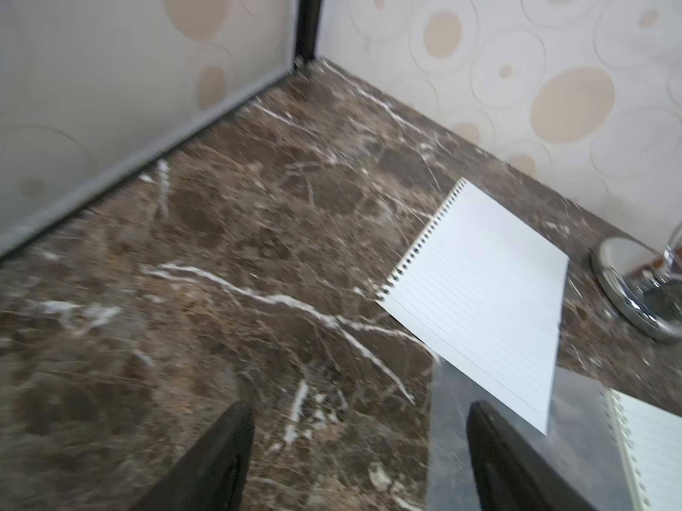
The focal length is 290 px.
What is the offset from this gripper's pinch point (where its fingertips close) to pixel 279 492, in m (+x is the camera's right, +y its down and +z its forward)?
(-0.044, 0.088, 0.086)

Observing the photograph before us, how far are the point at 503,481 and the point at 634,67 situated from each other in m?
0.543

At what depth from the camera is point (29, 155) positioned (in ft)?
0.834

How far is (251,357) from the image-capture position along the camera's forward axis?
0.218m

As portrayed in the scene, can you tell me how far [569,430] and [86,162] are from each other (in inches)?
20.24

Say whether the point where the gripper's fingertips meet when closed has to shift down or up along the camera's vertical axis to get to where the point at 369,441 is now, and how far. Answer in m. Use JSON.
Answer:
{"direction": "down", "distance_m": 0.075}

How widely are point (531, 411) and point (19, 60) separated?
48.0 cm

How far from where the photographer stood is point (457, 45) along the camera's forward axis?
1.416 feet

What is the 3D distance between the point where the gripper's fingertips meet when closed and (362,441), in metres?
0.134

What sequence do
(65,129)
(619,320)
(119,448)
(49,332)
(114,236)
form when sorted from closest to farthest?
(119,448) → (49,332) → (114,236) → (65,129) → (619,320)

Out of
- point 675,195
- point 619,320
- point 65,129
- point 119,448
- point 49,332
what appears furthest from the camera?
point 675,195

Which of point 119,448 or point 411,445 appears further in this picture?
point 411,445

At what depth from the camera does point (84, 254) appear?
0.754ft

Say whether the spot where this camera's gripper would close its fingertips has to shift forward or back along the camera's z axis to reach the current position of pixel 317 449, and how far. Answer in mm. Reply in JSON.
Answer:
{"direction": "forward", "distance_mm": 102}

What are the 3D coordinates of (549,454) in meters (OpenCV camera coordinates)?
(0.176, 0.157, 0.230)

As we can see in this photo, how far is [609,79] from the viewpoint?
14.94 inches

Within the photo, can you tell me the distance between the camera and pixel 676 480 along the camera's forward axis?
24.2cm

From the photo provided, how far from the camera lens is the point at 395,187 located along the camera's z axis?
35.9 cm

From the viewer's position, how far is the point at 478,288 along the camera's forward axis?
1.006 ft

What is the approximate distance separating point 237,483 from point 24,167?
31.6cm

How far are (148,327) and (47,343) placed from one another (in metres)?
0.054

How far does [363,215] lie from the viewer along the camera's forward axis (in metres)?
0.321

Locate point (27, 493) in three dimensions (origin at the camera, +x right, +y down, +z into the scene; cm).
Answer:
(-16.3, 11.7, 16.0)

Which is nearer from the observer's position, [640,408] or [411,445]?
[411,445]

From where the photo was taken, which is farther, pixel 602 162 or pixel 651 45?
pixel 602 162

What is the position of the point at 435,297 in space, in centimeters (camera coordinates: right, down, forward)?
(9.7, 4.0, 28.6)

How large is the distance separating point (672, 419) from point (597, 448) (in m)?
0.117
